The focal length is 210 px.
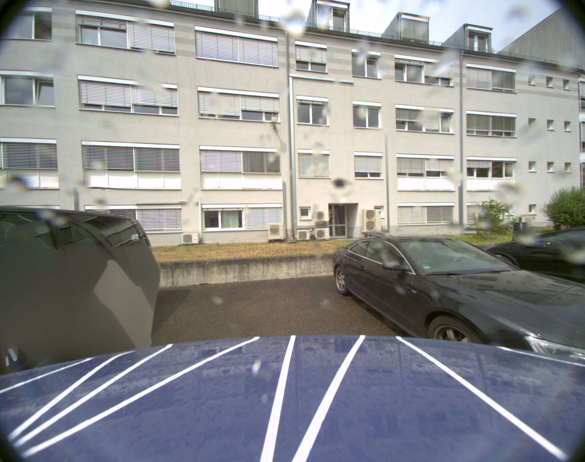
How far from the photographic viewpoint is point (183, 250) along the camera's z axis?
9580 millimetres

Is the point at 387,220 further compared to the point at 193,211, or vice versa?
the point at 387,220

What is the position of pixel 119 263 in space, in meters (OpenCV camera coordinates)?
(-2.96, 0.51, 3.50)

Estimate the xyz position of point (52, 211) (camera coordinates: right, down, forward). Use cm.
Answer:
(-1120, -101, 956)

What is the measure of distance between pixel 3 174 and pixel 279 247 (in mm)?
12872

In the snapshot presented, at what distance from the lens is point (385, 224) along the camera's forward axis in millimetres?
12625

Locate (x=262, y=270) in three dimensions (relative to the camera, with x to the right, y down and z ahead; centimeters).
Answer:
(-89, 108, 591)

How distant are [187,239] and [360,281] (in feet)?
30.8

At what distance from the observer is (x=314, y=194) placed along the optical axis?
463 inches

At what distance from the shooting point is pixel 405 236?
12875 millimetres

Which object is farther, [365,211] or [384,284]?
[365,211]

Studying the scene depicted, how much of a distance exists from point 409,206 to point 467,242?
13.0ft

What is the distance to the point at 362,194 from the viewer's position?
1227 centimetres

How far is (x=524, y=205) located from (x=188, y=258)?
21.6 metres

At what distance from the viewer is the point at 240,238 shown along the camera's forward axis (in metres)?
11.1

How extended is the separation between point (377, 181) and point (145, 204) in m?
12.7

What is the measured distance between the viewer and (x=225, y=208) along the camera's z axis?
10.9m

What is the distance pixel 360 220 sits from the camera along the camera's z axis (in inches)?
485

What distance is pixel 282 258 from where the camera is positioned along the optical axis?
6.66 meters

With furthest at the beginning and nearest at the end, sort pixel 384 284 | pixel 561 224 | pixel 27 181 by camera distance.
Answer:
1. pixel 561 224
2. pixel 27 181
3. pixel 384 284

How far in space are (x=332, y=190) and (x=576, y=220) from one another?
474 inches

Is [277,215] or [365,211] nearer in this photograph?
[277,215]

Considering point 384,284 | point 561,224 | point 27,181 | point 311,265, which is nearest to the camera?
point 384,284
